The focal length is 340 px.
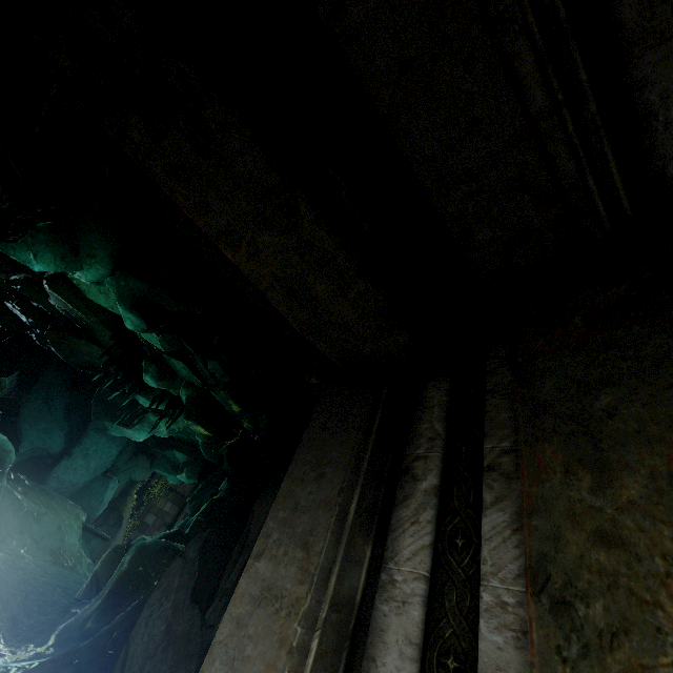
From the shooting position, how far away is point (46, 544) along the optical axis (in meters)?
16.2

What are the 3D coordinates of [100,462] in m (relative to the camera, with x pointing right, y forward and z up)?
(-15.75, 22.45, -8.38)

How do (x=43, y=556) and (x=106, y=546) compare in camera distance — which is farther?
(x=106, y=546)

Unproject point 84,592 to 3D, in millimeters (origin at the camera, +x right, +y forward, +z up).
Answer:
(-8689, 11609, -8834)

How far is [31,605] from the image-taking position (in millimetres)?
9898

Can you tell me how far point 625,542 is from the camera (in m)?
0.76

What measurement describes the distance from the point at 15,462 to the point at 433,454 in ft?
84.9

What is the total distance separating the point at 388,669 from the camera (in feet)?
3.52

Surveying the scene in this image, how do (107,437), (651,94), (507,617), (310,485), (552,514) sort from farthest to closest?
(107,437)
(310,485)
(651,94)
(507,617)
(552,514)

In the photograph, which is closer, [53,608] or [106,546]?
[53,608]

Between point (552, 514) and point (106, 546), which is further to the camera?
point (106, 546)

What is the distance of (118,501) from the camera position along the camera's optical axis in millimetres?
26359

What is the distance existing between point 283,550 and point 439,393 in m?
1.06

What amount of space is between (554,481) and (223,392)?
524 inches

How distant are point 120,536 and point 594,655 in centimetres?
3494

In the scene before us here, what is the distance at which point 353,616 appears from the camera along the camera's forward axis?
1272mm

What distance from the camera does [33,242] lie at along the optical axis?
27.2 feet

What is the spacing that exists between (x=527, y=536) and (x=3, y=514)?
72.0ft

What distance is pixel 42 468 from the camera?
19.8m

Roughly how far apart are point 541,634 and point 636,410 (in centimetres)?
62

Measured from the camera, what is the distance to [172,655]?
150 inches

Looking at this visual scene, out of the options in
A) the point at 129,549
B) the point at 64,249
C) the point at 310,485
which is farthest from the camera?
the point at 129,549

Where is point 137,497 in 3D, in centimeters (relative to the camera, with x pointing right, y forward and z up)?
(-1777, 3000, -1439)
